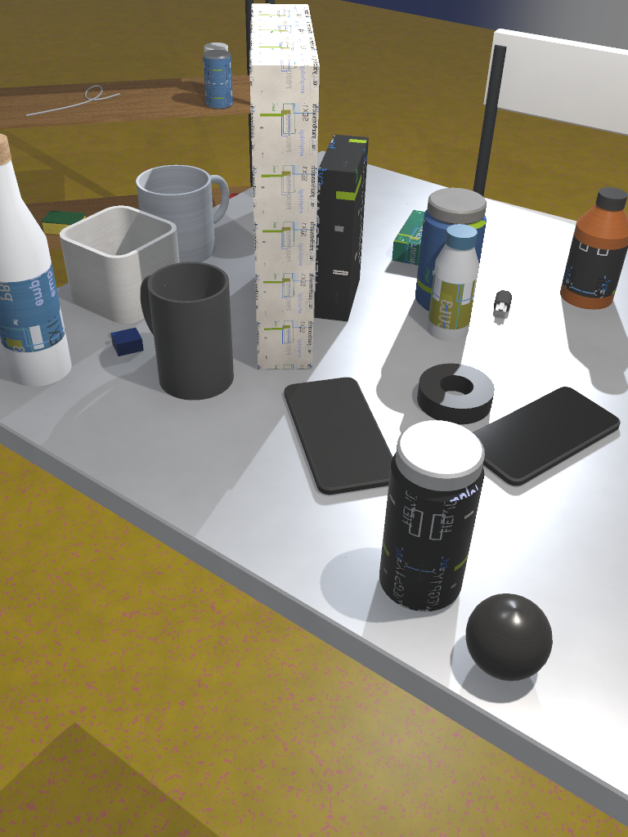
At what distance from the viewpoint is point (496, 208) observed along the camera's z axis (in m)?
1.136

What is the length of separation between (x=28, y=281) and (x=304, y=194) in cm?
25.6

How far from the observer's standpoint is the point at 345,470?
0.710 meters

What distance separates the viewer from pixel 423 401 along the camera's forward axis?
784 mm

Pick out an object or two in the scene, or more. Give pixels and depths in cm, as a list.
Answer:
- mug (190, 328): 74.3 cm
- jar (430, 514): 53.8 cm

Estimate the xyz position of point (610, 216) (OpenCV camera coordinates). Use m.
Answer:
(0.313, -0.214, 0.880)

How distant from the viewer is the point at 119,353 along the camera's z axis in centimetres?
84.6

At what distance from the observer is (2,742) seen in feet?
4.668

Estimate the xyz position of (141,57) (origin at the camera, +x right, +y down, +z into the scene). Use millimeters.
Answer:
(-918, -1926, 4444)

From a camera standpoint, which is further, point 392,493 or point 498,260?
point 498,260

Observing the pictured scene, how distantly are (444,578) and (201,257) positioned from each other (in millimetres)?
566

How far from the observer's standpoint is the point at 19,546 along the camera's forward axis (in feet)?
5.792

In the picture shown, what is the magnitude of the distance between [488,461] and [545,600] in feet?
0.478

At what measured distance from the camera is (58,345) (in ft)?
2.611

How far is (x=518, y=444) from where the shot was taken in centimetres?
74.2

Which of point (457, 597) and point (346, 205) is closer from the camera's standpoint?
point (457, 597)

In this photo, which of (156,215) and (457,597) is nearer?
(457,597)

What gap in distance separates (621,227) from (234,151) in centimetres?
281.6
